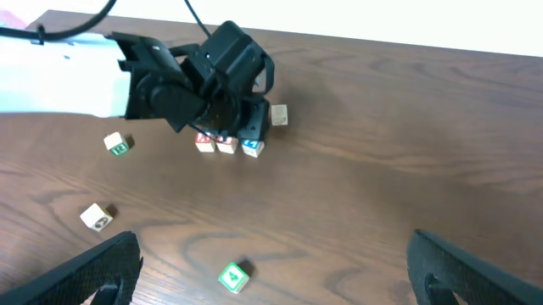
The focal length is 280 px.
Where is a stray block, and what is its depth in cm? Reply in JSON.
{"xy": [249, 148], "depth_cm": 50.2}
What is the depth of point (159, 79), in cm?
25.2
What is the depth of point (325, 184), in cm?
47.8
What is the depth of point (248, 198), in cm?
47.7
